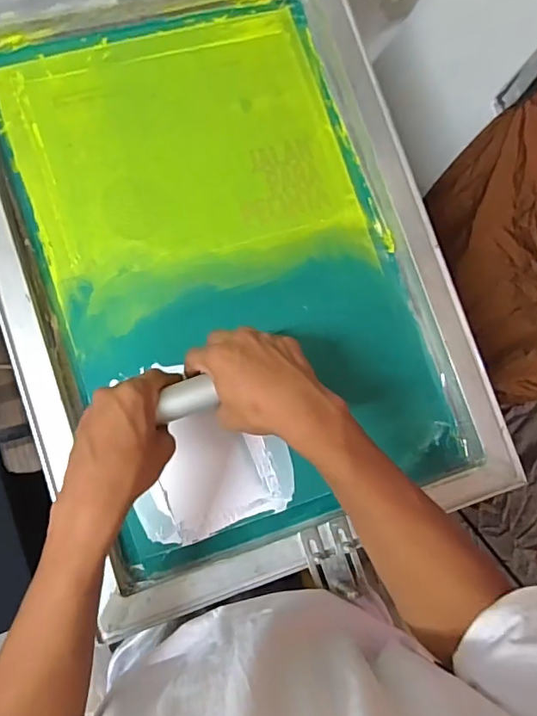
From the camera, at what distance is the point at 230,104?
594 millimetres

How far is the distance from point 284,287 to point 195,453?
0.680 feet

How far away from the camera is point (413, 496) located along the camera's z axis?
0.346 metres

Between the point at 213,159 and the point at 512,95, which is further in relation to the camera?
the point at 512,95

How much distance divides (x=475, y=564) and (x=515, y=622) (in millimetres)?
41

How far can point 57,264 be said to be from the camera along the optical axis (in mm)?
518

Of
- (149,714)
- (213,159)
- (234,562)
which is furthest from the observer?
(213,159)

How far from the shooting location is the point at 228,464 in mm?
502

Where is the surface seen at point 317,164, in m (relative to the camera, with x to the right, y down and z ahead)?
(0.054, -0.216, 0.594)

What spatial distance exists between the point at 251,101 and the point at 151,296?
26.1 centimetres

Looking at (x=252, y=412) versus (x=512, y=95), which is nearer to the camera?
(x=252, y=412)

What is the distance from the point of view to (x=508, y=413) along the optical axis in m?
0.826

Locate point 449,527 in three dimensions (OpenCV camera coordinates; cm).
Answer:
(12.8, 12.2, 34.3)

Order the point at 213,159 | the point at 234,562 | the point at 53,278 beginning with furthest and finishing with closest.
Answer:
the point at 213,159, the point at 53,278, the point at 234,562

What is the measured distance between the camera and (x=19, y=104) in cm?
55.3

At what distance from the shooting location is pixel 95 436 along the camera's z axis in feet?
1.120

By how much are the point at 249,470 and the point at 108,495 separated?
0.677 feet

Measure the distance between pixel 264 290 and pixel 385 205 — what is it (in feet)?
0.573

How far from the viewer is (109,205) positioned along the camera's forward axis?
0.542 metres

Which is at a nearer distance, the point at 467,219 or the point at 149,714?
the point at 149,714

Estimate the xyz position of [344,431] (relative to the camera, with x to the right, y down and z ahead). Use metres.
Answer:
(0.053, 0.055, 0.349)

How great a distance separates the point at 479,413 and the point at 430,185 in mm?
514

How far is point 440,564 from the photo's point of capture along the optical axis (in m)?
0.333
